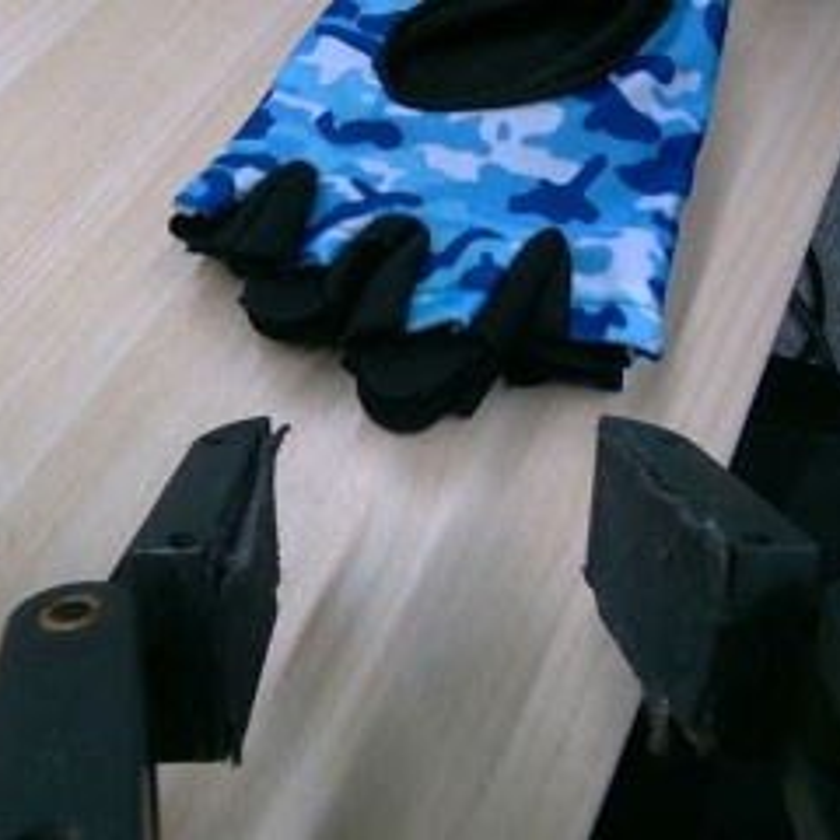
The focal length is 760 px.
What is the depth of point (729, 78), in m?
0.177
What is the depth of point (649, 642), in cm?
8.4
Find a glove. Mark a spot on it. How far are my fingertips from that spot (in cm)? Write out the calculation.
Where the fingertips would meet: at (443, 463), depth: about 11.2 cm
Glove: at (439, 197), depth: about 13.9 cm
Ahead = object depth - fingertip depth = 13.9 - 11.2 = 2.7 cm
Right of the fingertips: about 0.2 cm
Down from the fingertips: about -4.7 cm
Distance = sqrt(ahead^2 + right^2 + down^2) = sqrt(2.7^2 + 0.2^2 + (-4.7)^2) = 5.4 cm
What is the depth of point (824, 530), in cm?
22.6
